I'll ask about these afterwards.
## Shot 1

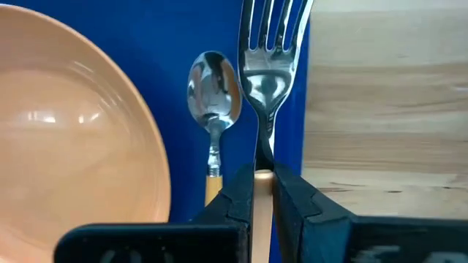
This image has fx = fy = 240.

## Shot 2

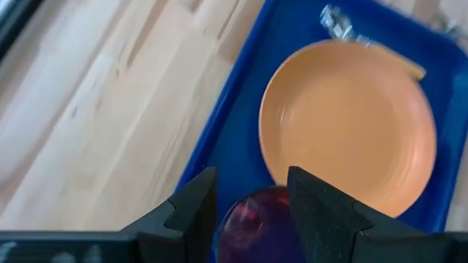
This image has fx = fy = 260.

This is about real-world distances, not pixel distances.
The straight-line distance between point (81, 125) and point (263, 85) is 25 centimeters.
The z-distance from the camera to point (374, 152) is 38 centimeters.
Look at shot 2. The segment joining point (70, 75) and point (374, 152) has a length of 43 centimeters.
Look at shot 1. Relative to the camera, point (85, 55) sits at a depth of 17 centimeters.
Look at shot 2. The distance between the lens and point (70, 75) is 34 centimeters.
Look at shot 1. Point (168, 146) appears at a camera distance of 21 centimeters.
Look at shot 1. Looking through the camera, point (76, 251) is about 4 centimeters away.
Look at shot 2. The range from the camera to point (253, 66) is 38 centimeters.
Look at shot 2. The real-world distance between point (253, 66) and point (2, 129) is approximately 33 centimeters.
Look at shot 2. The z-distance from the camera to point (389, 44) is 42 centimeters.
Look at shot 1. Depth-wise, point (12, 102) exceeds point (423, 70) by 4 centimeters.
